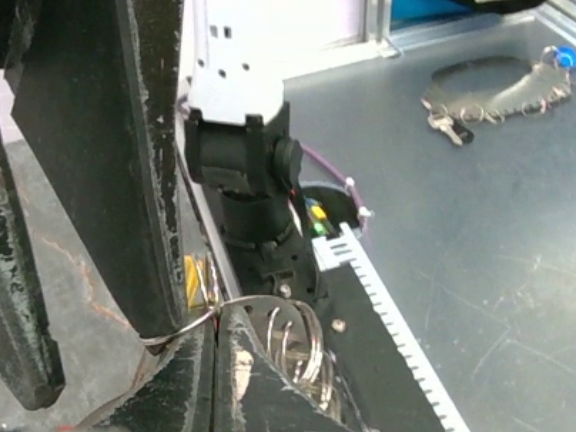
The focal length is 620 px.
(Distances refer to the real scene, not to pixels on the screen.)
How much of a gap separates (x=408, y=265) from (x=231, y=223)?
15.9 centimetres

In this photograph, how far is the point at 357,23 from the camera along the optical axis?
832 mm

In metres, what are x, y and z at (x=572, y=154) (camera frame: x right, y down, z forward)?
(0.282, -0.060, 0.650)

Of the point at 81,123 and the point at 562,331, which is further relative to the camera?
the point at 562,331

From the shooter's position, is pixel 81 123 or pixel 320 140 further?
pixel 320 140

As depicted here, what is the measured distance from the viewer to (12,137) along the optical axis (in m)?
0.722

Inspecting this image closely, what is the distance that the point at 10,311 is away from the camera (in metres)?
0.089

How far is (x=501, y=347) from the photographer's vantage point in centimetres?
48.6

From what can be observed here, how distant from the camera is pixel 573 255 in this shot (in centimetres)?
55.2

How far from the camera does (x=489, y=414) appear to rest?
1.463ft

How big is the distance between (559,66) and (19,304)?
2.585ft

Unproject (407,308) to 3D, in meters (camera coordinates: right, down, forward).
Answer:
(0.096, 0.077, 0.517)

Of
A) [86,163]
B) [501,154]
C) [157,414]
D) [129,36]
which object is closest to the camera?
[157,414]

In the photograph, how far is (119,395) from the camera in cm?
45.6

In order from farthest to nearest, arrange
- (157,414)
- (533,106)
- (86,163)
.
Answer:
1. (533,106)
2. (86,163)
3. (157,414)

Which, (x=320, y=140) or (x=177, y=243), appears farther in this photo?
(x=320, y=140)

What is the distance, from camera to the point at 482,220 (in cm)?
58.8

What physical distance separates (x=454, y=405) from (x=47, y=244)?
398mm

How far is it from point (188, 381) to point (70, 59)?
66mm

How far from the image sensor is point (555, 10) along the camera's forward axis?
2.869 ft

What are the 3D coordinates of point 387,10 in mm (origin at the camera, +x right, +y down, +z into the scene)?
(124, -262, 816)

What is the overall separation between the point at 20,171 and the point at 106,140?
62.6 centimetres

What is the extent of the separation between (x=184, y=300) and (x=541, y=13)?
0.875 m
